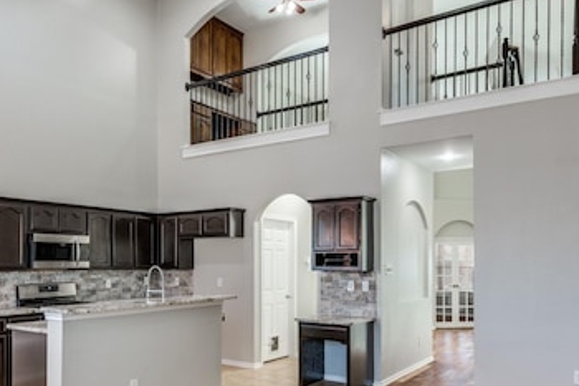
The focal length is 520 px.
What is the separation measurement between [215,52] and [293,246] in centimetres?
388

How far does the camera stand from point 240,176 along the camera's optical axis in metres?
7.20

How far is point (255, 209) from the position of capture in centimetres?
699

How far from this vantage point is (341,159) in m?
6.39

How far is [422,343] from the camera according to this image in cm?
711

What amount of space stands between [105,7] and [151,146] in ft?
6.63

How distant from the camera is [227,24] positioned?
9.84 metres

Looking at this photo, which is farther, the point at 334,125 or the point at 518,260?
the point at 334,125

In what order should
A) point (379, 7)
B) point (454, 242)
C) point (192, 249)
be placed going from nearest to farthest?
1. point (379, 7)
2. point (192, 249)
3. point (454, 242)

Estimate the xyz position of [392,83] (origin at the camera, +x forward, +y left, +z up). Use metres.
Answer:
(6.58, -1.24, 1.29)

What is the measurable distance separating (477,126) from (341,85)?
1.72m

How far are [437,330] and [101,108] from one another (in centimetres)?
769

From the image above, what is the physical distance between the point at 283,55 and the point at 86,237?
211 inches

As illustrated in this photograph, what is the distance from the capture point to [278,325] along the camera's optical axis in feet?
24.6

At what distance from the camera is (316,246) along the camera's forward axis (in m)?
6.18

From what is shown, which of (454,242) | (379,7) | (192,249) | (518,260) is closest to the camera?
(518,260)

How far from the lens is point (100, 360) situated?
3.85 metres

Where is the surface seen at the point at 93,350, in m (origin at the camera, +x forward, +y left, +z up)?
(3.80, 1.53, -1.22)

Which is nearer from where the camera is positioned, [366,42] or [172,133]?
[366,42]

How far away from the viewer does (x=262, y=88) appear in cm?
1008

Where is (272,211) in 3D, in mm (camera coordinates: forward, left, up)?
(7420, 262, -284)

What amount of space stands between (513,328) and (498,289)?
0.41 metres
